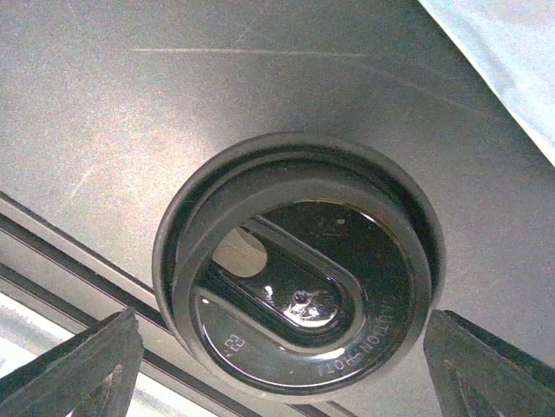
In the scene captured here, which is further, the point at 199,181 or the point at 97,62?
the point at 97,62

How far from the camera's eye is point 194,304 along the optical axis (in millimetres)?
89

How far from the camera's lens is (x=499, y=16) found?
11.7 centimetres

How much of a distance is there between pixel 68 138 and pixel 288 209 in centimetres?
15.4

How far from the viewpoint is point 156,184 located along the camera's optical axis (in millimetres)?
190

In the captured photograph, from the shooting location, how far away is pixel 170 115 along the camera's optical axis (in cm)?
17.9

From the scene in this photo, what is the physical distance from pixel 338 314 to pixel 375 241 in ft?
0.076

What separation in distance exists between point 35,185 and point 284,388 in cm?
17.7

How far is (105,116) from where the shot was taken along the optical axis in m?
0.178

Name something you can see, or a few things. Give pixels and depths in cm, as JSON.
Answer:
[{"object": "black round lid", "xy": [299, 287], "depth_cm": 9.3}]

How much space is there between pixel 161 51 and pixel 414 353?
0.788 feet

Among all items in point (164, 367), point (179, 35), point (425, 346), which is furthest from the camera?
point (164, 367)

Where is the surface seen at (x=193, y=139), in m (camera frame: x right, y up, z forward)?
(-0.043, 0.038, 0.183)

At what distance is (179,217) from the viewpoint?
97 millimetres

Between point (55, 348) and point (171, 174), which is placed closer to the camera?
point (55, 348)

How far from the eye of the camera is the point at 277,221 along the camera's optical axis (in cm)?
8.7

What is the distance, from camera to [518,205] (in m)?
0.197

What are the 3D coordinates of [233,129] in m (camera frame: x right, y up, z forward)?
(-0.022, 0.043, 0.182)
